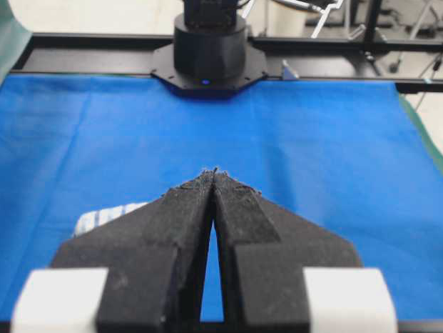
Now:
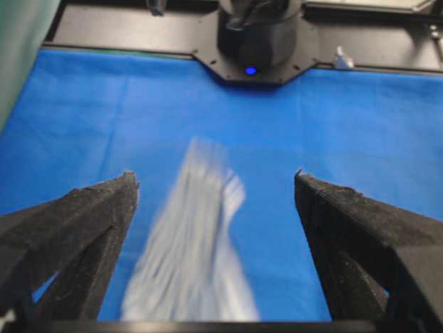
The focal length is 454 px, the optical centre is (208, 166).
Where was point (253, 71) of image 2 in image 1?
[208, 82]
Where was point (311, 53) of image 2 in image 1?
[260, 68]
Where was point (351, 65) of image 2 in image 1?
[296, 76]
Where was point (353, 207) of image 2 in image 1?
on the gripper
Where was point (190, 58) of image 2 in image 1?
[150, 76]
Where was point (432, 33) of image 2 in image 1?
[367, 57]
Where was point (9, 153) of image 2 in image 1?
out of view
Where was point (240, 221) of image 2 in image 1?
hidden
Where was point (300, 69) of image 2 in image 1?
[251, 79]
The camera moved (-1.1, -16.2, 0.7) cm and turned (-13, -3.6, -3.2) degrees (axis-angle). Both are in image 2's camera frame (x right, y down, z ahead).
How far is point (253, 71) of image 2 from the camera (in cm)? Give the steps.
Same point in image 1: (208, 82)
Lens distortion: small
With the camera's turn undone = (208, 82) rotated by (13, 3.6, 3.2) degrees = (246, -31)
Shift in y = -31 - 71 = -102 px
Pixels from centre = -31 - 166 = -197 px
Depth = (focal length * move down - pixels from centre * move ahead) / shift = (454 * (-16.2) - (-197) * 0.7) / (-102) = (-7354.8 - (-137.9)) / (-102) = -7216.9 / (-102) = 70.8 cm
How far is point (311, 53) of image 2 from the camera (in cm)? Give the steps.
Same point in image 1: (260, 68)
Lens distortion: small
With the camera's turn undone = (260, 68) rotated by (13, 3.6, 3.2) degrees = (304, -45)
Shift in y = -45 - 53 = -98 px
Pixels from centre = -45 - 166 = -211 px
Depth = (focal length * move down - pixels from centre * move ahead) / shift = (454 * (-16.2) - (-211) * 0.7) / (-98) = (-7354.8 - (-147.7)) / (-98) = -7207.1 / (-98) = 73.5 cm
